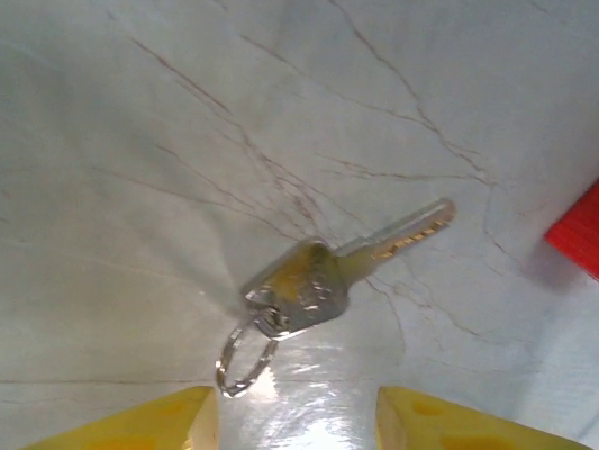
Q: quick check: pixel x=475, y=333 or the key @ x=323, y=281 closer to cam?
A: The key @ x=323, y=281 is nearer.
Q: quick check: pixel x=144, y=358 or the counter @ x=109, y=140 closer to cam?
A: The counter @ x=109, y=140 is nearer.
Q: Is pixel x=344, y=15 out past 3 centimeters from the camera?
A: yes
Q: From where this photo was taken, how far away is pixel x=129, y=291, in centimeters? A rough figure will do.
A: Pixel x=129, y=291 sits about 8 centimeters away.
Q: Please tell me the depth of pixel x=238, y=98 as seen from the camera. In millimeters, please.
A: I'd say 70 millimeters.
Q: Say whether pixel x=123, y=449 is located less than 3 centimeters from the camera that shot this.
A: no
